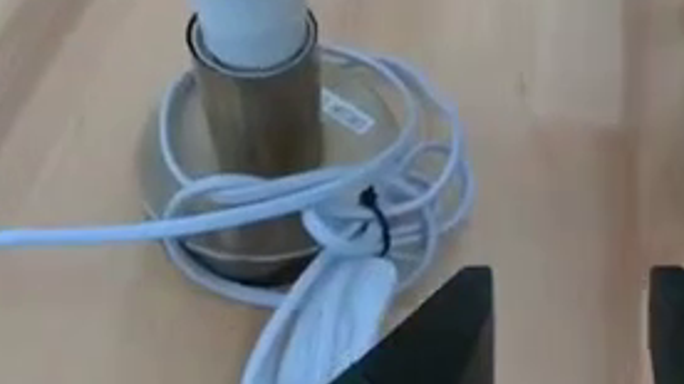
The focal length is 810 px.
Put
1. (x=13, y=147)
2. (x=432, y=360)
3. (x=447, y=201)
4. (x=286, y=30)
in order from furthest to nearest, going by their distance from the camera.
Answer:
(x=13, y=147) → (x=447, y=201) → (x=286, y=30) → (x=432, y=360)

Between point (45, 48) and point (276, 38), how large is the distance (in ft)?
0.534

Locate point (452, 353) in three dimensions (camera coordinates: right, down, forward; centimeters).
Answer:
(1.1, 1.6, 7.8)

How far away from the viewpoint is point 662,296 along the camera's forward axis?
3.73 inches

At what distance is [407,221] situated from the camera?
276 mm

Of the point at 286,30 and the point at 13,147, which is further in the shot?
the point at 13,147

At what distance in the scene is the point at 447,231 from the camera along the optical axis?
31.0 centimetres

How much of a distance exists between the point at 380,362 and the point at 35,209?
0.890ft

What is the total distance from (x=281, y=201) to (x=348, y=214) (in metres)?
0.025

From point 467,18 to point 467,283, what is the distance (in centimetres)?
30.0

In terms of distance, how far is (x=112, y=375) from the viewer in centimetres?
28.4

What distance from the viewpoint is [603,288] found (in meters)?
0.294

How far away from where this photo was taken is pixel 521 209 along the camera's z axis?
1.035 ft

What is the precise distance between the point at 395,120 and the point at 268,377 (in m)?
0.119

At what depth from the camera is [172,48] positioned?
0.370 meters

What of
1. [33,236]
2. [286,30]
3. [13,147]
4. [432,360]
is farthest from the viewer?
[13,147]

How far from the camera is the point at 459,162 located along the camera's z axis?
29.4cm

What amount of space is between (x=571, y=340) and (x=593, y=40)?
0.522 feet

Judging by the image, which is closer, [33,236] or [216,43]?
[216,43]

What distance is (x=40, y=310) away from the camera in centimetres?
29.9

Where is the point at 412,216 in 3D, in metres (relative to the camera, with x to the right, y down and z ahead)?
(0.025, 0.008, 0.276)

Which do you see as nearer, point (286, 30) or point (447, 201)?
point (286, 30)

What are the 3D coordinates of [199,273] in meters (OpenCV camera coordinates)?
(-0.048, 0.028, 0.296)
